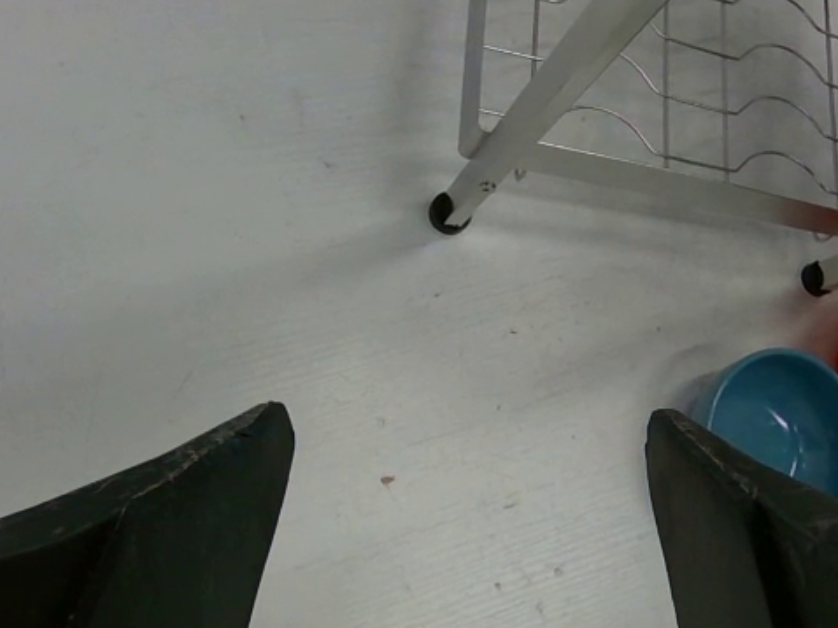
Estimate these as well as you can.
[request] To tow the blue bowl near (777, 406) further from the centre of the photo, which side of it should the rope be tied to, right or left?
[reply] right
[request] If a grasp were aimed at the exact centre of this view, on which side of the gripper would the blue bowl near (777, 406) be, right or left?
[reply] right
[request] Should a centred tool travel towards or away from the left side of the frame to grab the dish rack near (707, 64)?
[reply] away from
